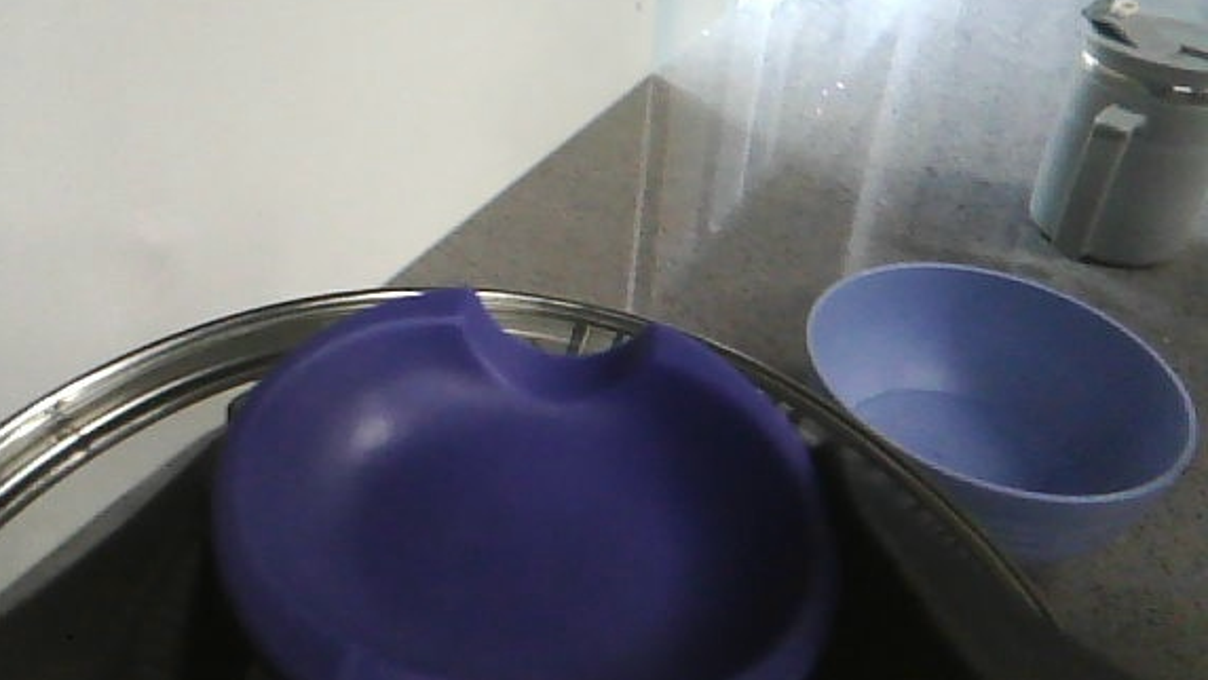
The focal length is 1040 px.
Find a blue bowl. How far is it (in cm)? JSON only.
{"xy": [1042, 414], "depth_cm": 47.2}
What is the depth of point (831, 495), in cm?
9.5
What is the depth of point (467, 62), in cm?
57.5
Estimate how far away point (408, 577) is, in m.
0.09
